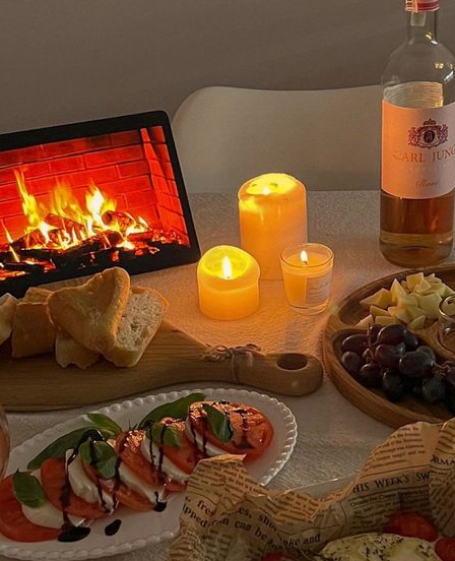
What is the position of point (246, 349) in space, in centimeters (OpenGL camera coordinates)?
(2, -8, -120)

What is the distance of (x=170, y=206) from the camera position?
148 centimetres

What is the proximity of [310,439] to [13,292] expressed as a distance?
1.66ft

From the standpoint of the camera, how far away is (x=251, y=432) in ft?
3.35

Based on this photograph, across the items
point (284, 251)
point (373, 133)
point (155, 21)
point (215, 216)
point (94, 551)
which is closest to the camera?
point (94, 551)

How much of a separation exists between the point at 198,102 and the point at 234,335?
0.74 meters

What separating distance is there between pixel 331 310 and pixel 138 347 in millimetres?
262

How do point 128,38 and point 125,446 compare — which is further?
point 128,38

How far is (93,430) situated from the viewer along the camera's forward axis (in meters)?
0.99

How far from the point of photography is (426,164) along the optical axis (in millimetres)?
1275

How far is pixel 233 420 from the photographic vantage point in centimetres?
102

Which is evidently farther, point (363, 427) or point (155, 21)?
point (155, 21)

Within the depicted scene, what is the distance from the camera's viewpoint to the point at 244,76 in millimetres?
2433

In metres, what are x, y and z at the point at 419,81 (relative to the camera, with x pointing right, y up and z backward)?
(0.24, 0.25, -1.31)

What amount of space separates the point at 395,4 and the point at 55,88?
2.63ft

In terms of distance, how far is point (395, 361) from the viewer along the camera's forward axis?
1.11m

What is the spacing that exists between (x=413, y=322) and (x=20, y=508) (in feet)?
1.68

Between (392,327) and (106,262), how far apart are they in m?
0.46

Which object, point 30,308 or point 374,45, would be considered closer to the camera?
point 30,308

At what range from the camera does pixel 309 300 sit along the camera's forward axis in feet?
4.33

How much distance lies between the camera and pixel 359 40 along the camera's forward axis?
2372mm

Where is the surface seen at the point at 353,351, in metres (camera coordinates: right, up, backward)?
(0.14, -0.08, -1.18)

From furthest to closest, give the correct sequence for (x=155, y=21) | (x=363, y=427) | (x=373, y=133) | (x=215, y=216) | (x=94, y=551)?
(x=155, y=21) → (x=373, y=133) → (x=215, y=216) → (x=363, y=427) → (x=94, y=551)
